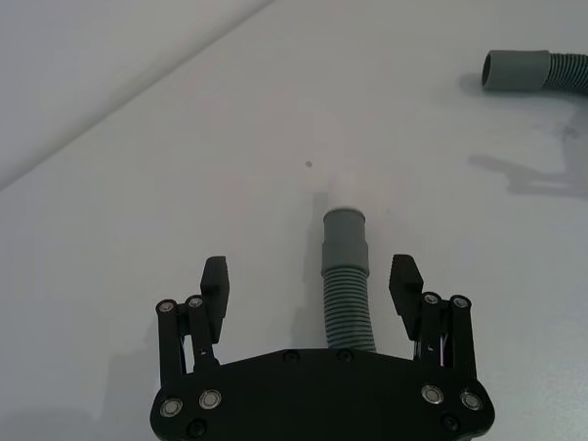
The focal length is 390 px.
Question: Is the surface at (536, 421) nearer to the point the photo was taken from than the surface at (63, 243)? True or false?
Answer: true

Question: For the surface at (532, 256) and the surface at (167, 22), which is farther from the camera?
Answer: the surface at (167, 22)

Question: The surface at (503, 422): less than 410 millimeters from camera? True or false?
Answer: true

Question: Can you tell how far the surface at (232, 419) is from the camera?
Answer: 95 millimeters

Question: how far the surface at (167, 22) from the surface at (554, 398)
Answer: 386 millimeters

Question: what is distance between the surface at (232, 419) and the surface at (503, 422)
Answer: 151 millimeters

Question: distance from the surface at (536, 421) to the surface at (532, 256)?
Answer: 93 millimeters

